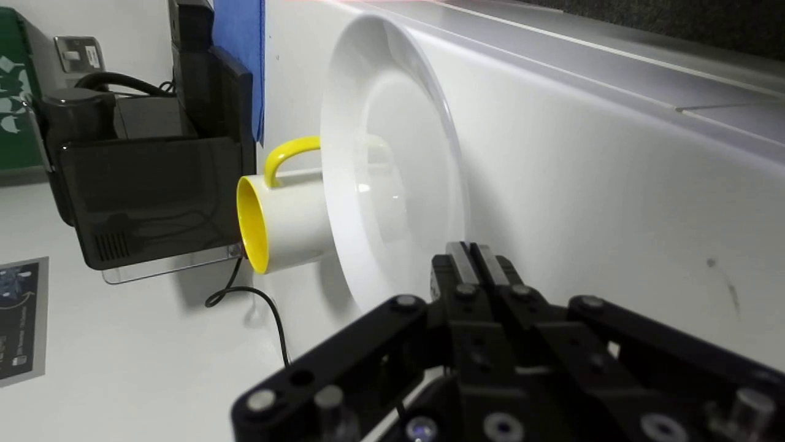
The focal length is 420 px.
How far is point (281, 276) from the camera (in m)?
0.638
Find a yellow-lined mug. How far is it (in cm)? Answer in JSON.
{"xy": [282, 210], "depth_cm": 31.4}
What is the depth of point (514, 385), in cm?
8.1
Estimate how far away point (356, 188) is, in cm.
29.1
